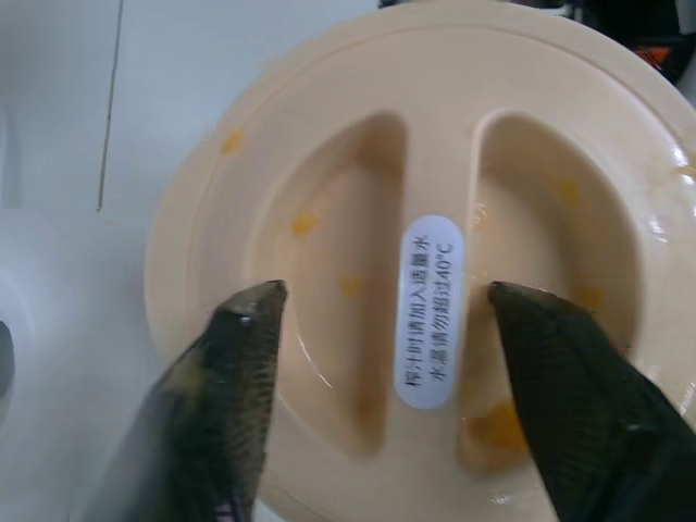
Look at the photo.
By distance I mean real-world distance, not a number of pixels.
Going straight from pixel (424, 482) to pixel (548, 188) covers 75 millimetres.
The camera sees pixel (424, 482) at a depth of 94 millimetres.
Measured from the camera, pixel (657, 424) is 59 millimetres away.
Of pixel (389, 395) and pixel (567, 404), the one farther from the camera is pixel (389, 395).
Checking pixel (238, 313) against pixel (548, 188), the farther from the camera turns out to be pixel (548, 188).
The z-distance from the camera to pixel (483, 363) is 100 millimetres.
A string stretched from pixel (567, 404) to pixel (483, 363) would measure 31 millimetres.
